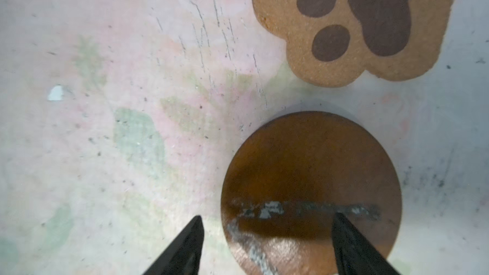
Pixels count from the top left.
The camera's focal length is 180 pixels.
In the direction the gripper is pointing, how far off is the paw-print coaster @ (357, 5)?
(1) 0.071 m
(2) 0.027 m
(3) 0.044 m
1
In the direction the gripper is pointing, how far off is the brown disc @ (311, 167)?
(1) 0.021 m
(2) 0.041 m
1
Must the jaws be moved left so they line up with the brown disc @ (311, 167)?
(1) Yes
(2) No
2
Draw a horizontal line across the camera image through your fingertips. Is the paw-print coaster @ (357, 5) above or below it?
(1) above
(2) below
1
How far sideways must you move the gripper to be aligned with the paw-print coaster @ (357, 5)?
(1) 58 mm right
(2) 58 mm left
1
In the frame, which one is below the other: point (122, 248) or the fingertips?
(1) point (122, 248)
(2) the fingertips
1
